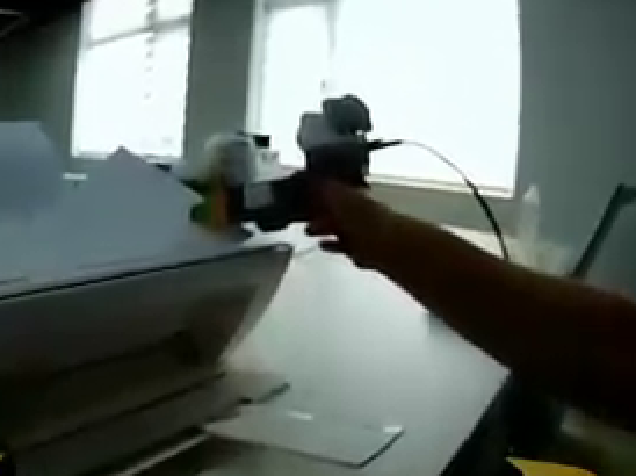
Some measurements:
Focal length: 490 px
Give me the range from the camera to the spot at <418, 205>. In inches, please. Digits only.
98.0
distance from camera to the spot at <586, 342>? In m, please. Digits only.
0.302
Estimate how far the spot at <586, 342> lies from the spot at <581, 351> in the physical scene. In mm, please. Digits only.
7
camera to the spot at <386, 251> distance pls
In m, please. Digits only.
0.426
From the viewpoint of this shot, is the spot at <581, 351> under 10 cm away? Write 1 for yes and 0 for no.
0
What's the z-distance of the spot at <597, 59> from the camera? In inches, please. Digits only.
73.8
